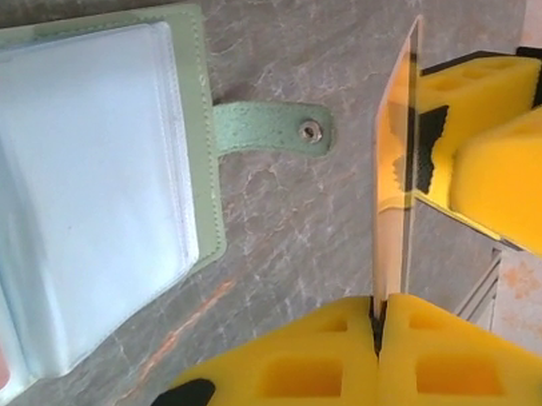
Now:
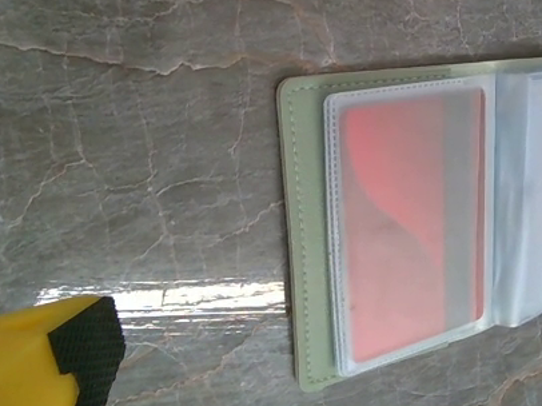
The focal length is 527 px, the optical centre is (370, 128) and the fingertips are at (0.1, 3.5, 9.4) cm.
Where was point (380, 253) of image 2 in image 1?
out of view
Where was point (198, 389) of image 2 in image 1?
out of view
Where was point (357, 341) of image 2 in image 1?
out of view
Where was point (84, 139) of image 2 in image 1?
out of view
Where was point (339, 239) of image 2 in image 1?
out of view
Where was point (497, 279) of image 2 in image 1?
[22, 324]
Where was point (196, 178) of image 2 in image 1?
out of view
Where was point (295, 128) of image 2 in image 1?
out of view
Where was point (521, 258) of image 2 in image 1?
[48, 293]
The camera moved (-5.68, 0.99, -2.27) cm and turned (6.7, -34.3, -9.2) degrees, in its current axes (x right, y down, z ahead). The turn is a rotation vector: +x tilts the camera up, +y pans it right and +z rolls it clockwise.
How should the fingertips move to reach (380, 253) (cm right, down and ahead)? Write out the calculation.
Match in image 1: out of view, so can't triangulate
Depth ~ 17.2 cm
Right of the camera = (x - centre x) * depth / focal length = (380 - 370) * 17.2 / 527 = 0.3 cm
Down from the camera = (y - centre y) * depth / focal length = (253 - 128) * 17.2 / 527 = 4.1 cm
From the fingertips = (right, down, depth) - fingertips = (0.3, 4.1, 17.2) - (0.1, 3.5, 9.4) = (0.2, 0.6, 7.8) cm
Between the fingers? no
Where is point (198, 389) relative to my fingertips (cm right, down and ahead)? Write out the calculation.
Match in image 1: out of view, so can't triangulate
Depth ~ 16.0 cm
Right of the camera = (x - centre x) * depth / focal length = (198 - 370) * 16.0 / 527 = -5.2 cm
Down from the camera = (y - centre y) * depth / focal length = (389 - 128) * 16.0 / 527 = 7.9 cm
From the fingertips = (right, down, depth) - fingertips = (-5.2, 7.9, 16.0) - (0.1, 3.5, 9.4) = (-5.3, 4.4, 6.6) cm
Between the fingers? no
